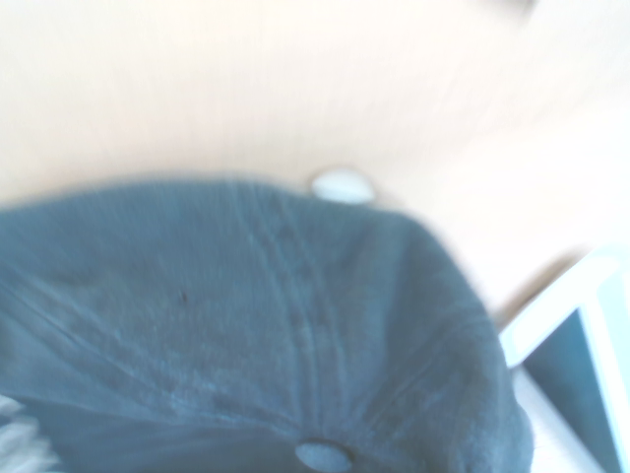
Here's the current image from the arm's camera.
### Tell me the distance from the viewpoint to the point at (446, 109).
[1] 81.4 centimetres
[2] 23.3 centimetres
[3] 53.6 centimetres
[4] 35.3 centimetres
2

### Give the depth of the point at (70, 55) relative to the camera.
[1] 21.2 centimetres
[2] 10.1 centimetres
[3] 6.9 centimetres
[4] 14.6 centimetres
1

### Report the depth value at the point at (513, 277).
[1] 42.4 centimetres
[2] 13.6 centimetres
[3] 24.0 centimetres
3

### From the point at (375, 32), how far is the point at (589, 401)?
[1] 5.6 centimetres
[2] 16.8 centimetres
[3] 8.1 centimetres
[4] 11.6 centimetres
2

